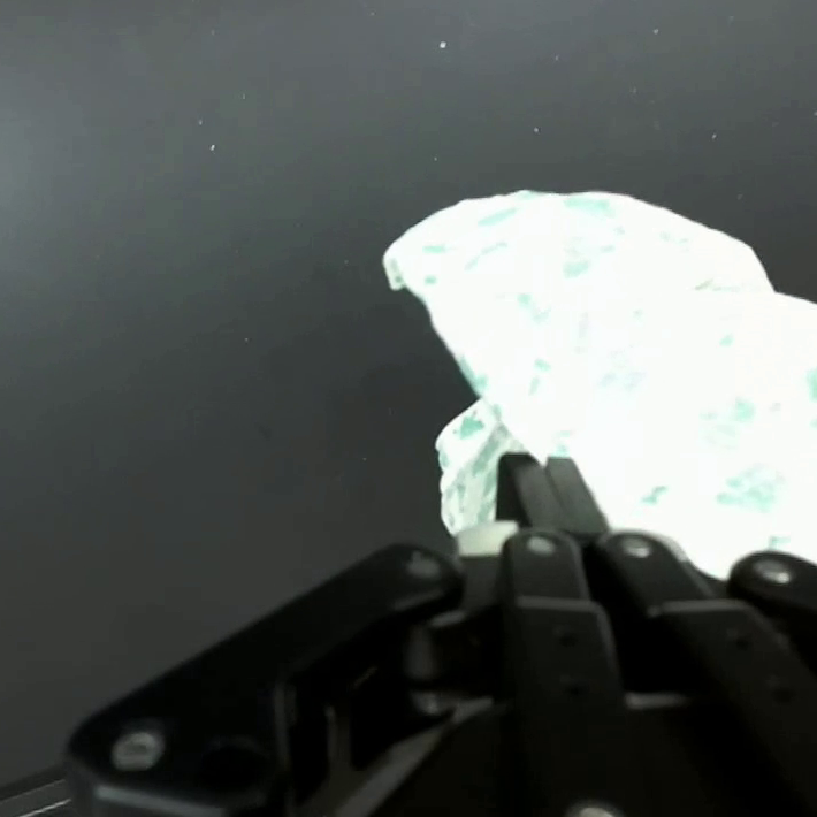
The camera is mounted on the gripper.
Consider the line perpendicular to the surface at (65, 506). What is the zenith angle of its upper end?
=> 0°
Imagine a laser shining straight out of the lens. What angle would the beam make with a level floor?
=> 77°
